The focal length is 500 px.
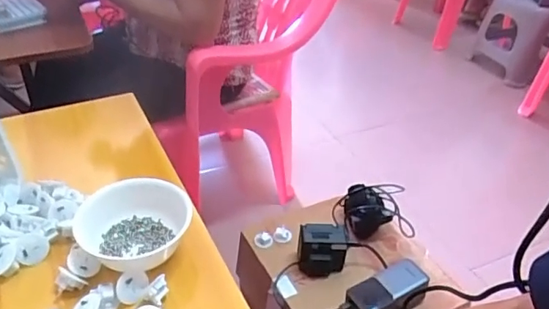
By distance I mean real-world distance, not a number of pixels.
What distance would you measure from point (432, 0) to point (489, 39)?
53.6 centimetres

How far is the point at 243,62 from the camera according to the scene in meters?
0.956

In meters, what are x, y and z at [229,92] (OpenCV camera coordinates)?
(-0.096, -0.131, 1.046)

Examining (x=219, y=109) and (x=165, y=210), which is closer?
(x=165, y=210)

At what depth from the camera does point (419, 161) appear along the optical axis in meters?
1.721

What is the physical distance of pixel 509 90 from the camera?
1.879m

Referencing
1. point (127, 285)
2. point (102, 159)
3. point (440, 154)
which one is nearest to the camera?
point (127, 285)

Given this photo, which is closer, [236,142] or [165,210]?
[165,210]

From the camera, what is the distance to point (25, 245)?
19.73 inches

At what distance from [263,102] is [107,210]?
634 millimetres

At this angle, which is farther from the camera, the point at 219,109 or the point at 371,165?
the point at 371,165

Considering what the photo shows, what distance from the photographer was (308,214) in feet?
3.185

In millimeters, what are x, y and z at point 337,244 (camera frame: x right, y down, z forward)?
(103, 148, 826)

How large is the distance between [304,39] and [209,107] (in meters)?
0.238

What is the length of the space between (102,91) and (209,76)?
0.909 feet

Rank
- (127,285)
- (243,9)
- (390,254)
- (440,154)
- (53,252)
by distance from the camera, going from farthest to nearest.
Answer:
1. (440,154)
2. (243,9)
3. (390,254)
4. (53,252)
5. (127,285)

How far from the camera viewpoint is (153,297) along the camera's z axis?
46.2 centimetres

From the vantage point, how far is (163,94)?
101.8cm

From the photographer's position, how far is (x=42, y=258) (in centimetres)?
51.2

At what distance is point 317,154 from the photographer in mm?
1590

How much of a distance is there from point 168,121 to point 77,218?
1.744 feet

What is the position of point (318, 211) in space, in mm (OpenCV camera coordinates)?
(86, 112, 981)

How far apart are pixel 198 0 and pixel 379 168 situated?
3.300 ft
